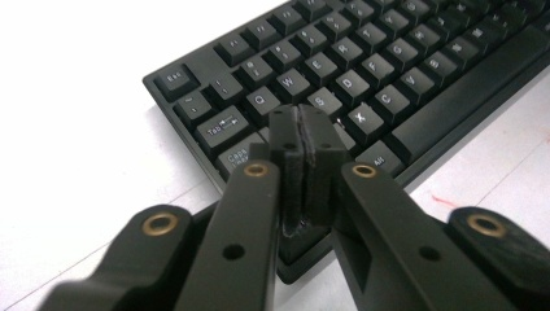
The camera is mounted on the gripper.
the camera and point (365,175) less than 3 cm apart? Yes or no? No
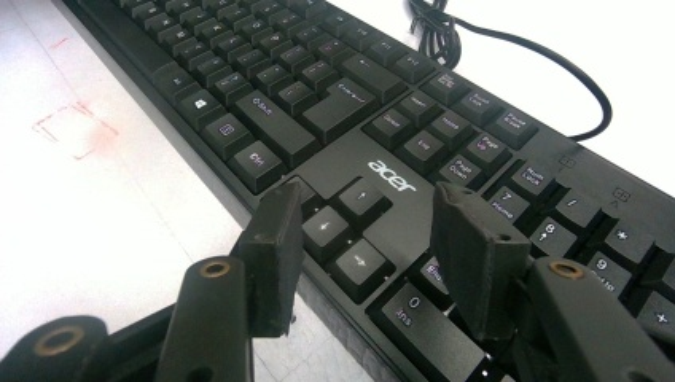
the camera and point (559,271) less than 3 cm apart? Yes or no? No
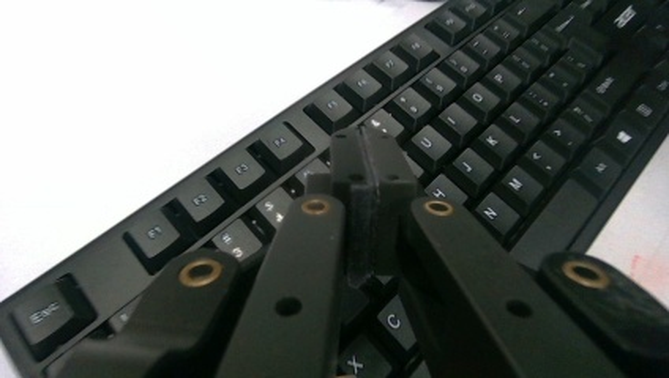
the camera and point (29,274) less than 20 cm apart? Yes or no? Yes
